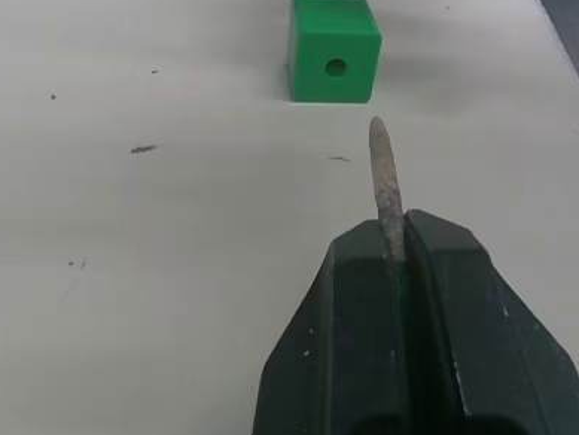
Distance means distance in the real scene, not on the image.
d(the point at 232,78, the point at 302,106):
1.2in
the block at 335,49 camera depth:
7.7in
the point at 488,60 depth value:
9.5in
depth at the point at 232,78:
8.6in
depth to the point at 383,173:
4.3in
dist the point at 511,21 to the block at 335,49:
4.8in
